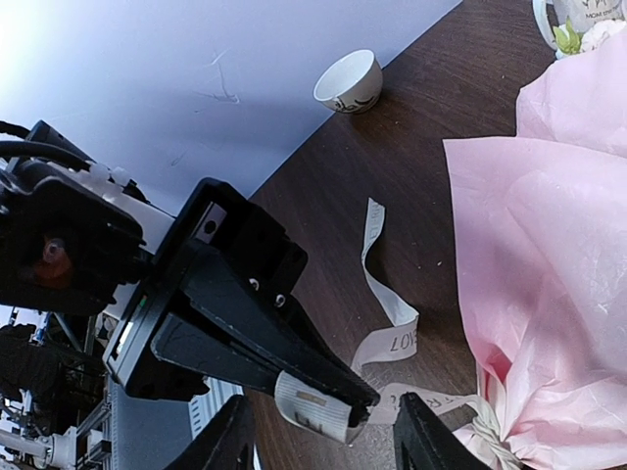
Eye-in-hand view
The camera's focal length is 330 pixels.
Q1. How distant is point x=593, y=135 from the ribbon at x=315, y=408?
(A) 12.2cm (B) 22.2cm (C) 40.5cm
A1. (B) 22.2cm

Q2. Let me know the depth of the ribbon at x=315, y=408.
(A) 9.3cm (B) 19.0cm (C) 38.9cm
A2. (A) 9.3cm

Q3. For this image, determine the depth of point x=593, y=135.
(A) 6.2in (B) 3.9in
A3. (A) 6.2in

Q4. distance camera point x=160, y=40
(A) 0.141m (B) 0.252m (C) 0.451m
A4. (C) 0.451m

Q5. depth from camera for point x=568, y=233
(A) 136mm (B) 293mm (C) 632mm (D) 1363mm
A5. (A) 136mm

